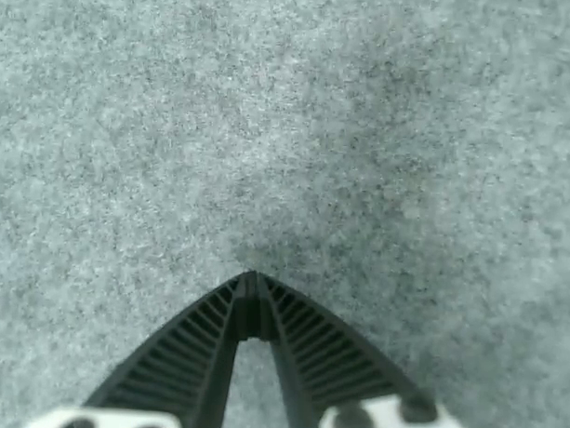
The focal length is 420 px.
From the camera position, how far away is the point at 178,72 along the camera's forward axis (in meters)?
0.178

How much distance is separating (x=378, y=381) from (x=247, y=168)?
0.325 feet

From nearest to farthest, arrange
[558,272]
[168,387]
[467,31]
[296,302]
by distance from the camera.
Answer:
[168,387] < [296,302] < [558,272] < [467,31]

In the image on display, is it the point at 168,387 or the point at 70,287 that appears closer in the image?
the point at 168,387

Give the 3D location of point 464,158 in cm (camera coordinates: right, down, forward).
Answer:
(6.6, -2.0, 15.5)

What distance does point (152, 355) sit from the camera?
0.095m

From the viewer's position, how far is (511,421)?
0.133m

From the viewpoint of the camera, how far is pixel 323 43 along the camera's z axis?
0.173m

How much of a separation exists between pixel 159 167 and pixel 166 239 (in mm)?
30

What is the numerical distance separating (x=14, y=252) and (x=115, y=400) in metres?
0.115

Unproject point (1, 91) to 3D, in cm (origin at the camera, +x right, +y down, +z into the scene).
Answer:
(-12.6, -5.4, 18.5)

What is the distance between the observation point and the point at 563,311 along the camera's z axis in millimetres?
139

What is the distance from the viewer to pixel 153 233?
0.162 metres

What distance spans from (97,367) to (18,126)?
0.108 meters

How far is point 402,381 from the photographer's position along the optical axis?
0.085 meters

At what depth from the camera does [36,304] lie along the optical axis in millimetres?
160

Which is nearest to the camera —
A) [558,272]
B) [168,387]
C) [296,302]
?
[168,387]

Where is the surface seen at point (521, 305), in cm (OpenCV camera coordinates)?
(7.9, 3.1, 14.1)

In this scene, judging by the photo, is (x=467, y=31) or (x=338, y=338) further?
(x=467, y=31)

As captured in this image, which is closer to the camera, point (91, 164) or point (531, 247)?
point (531, 247)

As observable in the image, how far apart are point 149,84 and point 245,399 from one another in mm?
131

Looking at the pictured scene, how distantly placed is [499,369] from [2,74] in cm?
23.3

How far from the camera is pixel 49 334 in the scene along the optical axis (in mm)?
157
